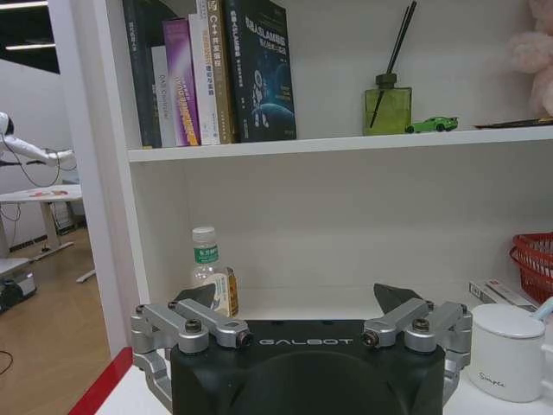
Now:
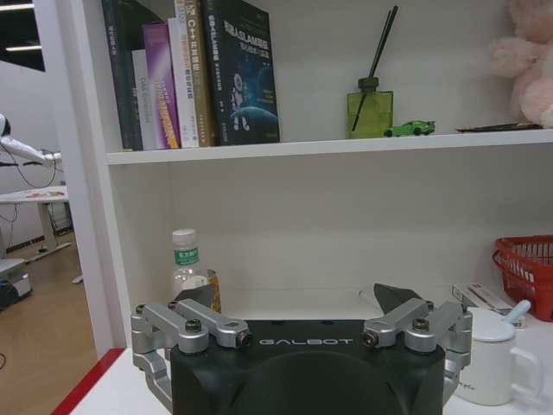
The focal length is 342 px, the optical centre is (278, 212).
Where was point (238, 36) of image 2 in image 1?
[258, 32]
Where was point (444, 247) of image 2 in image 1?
[460, 244]
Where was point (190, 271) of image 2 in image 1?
[210, 268]
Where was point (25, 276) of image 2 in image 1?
[29, 275]
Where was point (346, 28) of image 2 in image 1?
[364, 24]
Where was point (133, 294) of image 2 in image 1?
[152, 293]
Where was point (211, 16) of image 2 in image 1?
[233, 12]
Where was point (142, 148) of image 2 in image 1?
[161, 145]
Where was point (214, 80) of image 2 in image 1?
[236, 77]
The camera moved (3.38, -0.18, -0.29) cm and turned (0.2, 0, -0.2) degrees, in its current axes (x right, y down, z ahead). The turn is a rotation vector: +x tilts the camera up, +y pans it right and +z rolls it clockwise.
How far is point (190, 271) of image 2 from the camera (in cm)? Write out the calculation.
Same point in image 1: (210, 268)
Lens distortion: small
With the camera's turn undone = (210, 268) rotated by (-0.2, 0, 0.2) degrees = (210, 269)
Parallax in x = 210 - 190 = 20 px
Pixels from centre = 210 - 278 = -68 px
Depth = (focal length × move right - pixels from centre × move ahead) / parallax = (342 × 3.38 - (-68) × (-0.29)) / 20 = (1155.96 - 19.72) / 20 = 1136.24 / 20 = 56.8 cm
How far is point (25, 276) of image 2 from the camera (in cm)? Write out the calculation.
Same point in image 1: (29, 275)
Lens distortion: small
With the camera's turn undone = (29, 275) rotated by (-0.2, 0, 0.2) degrees = (29, 275)
Parallax in x = 29 - 25 = 4 px, too small to triangulate
Depth ≈ 254.2 cm
